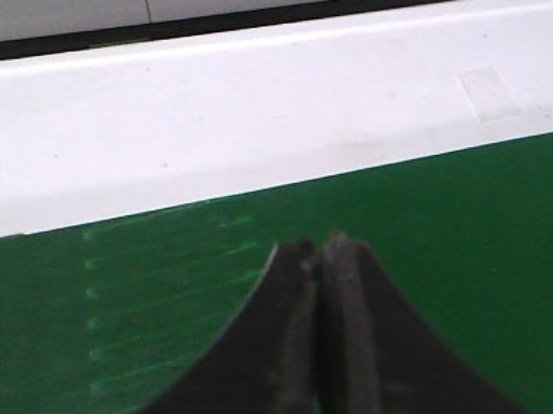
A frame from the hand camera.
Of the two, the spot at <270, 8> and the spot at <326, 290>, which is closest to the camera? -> the spot at <326, 290>
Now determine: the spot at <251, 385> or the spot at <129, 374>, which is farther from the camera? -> the spot at <129, 374>
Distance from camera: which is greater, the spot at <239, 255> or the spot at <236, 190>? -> the spot at <236, 190>
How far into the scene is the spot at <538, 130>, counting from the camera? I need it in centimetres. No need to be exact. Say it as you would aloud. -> forty-seven centimetres
